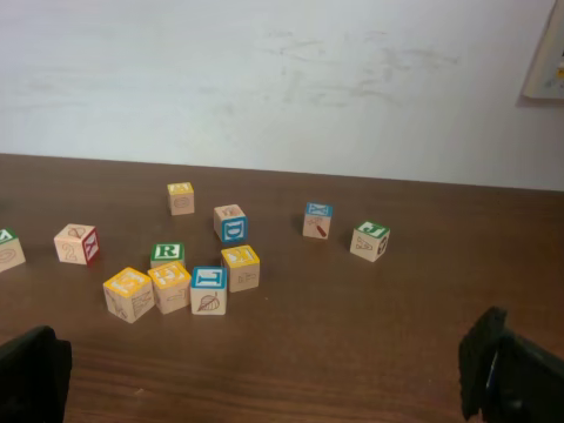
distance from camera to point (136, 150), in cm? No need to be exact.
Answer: approximately 63 centimetres
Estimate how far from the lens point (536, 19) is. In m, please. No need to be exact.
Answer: approximately 0.53 metres
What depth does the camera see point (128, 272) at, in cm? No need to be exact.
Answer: approximately 33 centimetres
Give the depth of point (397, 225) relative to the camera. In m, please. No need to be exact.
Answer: approximately 0.51 metres
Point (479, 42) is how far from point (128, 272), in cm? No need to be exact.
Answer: approximately 54 centimetres
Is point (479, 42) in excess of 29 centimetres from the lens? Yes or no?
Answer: yes
